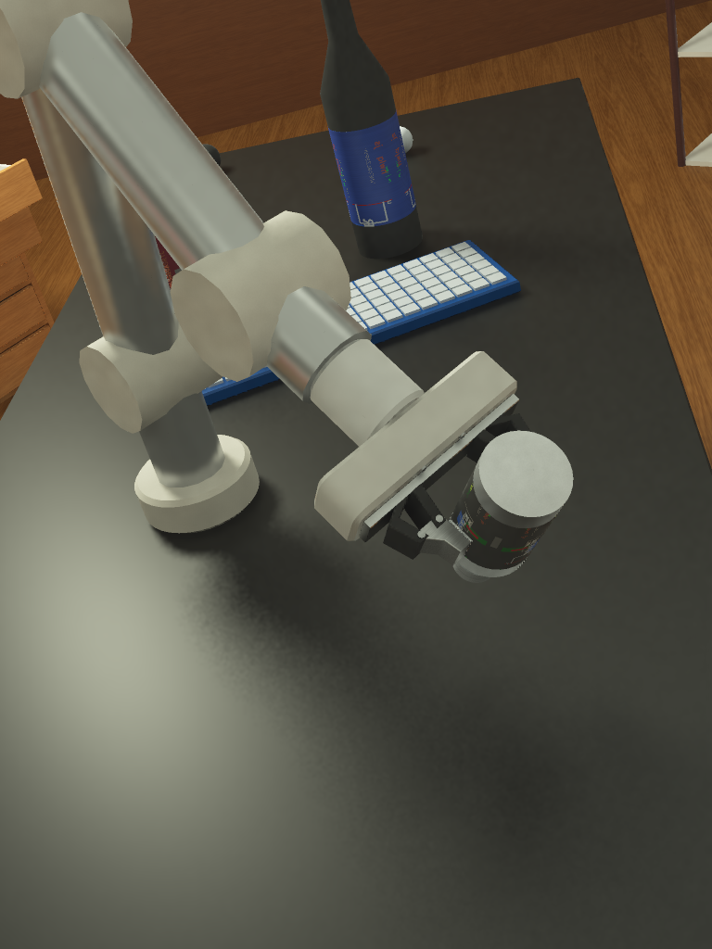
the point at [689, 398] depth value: 209.0cm.
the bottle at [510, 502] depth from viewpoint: 62.8cm.
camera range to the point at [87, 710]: 82.1cm.
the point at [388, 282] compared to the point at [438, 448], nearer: The point at [438, 448].
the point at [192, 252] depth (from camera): 72.2cm.
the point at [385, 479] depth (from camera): 67.4cm.
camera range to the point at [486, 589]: 82.8cm.
